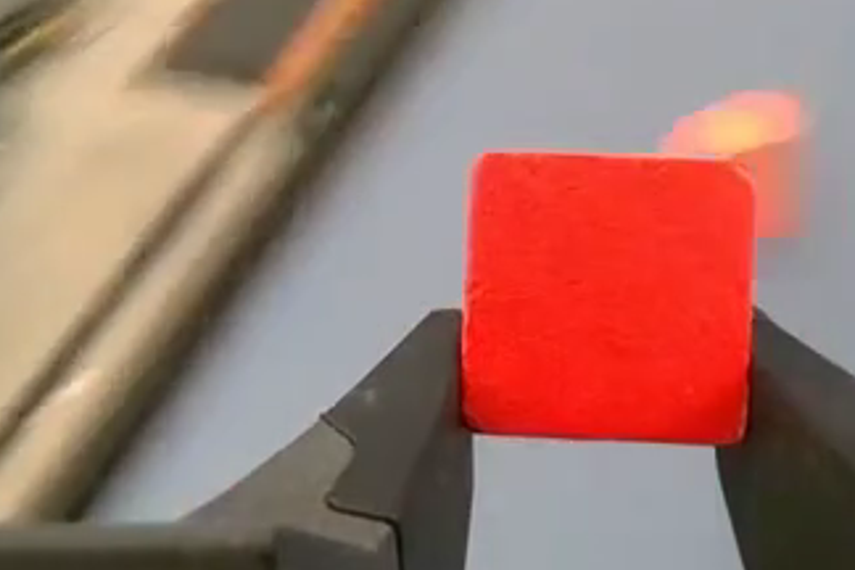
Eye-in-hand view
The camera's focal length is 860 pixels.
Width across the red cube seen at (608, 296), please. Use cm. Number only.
2.9
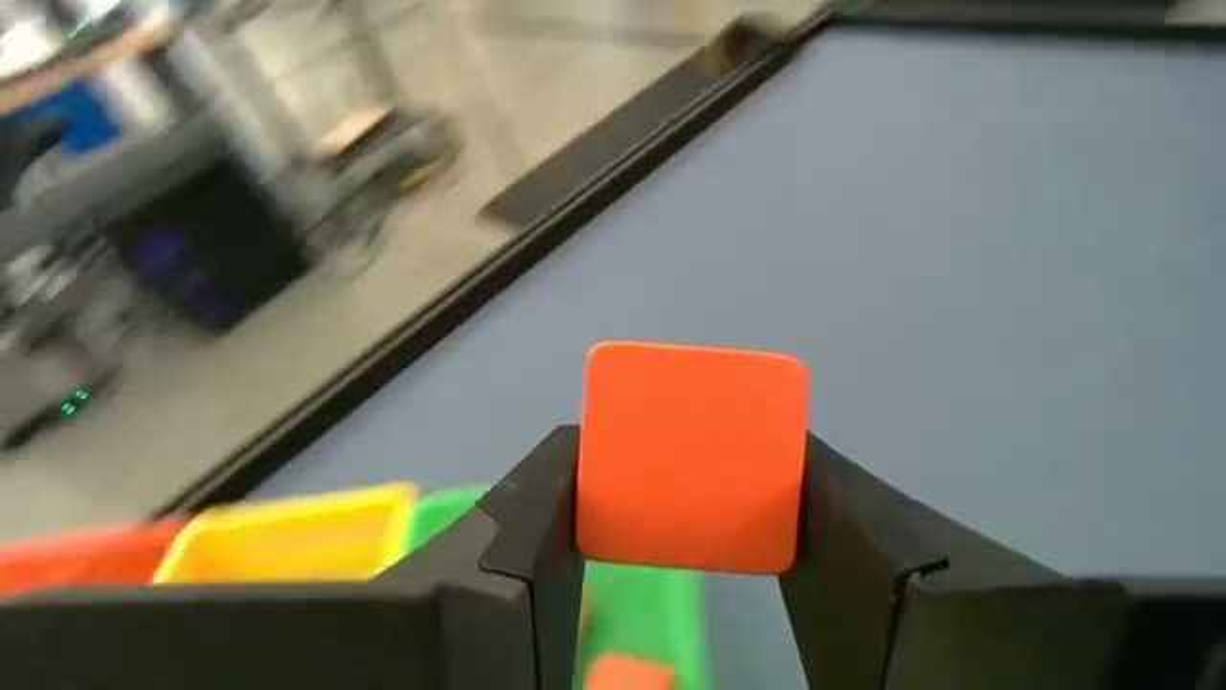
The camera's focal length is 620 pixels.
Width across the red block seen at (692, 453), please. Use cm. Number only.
3.1
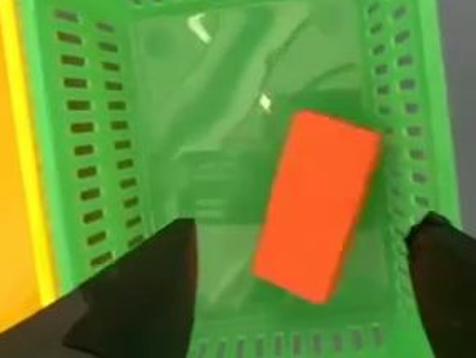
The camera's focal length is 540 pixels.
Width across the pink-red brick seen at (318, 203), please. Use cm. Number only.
3.1
